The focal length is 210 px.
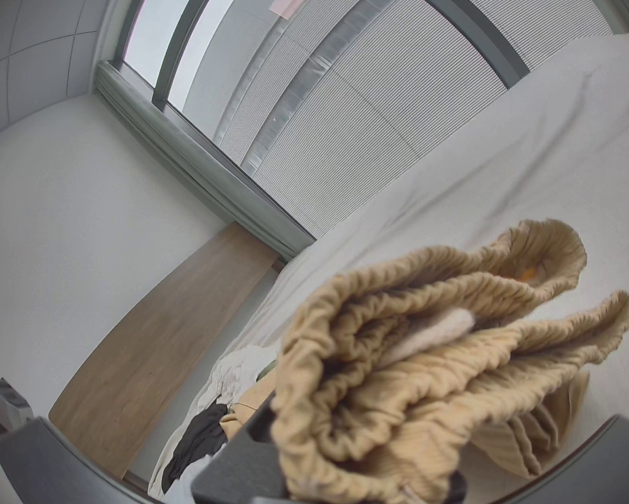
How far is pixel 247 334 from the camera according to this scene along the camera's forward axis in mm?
845

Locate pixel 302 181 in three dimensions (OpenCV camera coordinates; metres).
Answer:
(-0.069, -0.406, 1.183)

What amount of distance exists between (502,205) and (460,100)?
83.5cm

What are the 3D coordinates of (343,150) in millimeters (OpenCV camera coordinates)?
(144, -516, 994)

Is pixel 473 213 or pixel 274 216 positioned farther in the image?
pixel 274 216

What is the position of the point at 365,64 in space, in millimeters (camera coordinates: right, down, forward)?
(217, -842, 731)

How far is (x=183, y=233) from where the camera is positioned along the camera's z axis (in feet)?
3.879

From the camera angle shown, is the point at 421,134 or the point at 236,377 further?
the point at 421,134

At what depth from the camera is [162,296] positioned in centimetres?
88.3

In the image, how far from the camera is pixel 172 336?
818 millimetres

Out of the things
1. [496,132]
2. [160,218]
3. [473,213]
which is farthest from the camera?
[160,218]

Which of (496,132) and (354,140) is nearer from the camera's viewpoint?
(496,132)

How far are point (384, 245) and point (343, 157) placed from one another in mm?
751

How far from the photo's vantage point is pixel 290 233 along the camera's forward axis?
1286 millimetres

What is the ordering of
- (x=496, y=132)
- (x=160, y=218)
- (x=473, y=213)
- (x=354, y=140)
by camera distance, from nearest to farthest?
1. (x=473, y=213)
2. (x=496, y=132)
3. (x=354, y=140)
4. (x=160, y=218)

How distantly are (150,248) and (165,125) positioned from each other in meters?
0.791

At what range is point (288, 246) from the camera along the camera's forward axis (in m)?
1.329

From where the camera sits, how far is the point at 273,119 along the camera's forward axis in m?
1.042

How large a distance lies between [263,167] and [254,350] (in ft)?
3.521

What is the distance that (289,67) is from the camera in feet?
2.786

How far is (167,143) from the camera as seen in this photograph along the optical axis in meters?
1.129

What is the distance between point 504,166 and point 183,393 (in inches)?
49.32

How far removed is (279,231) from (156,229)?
756 millimetres
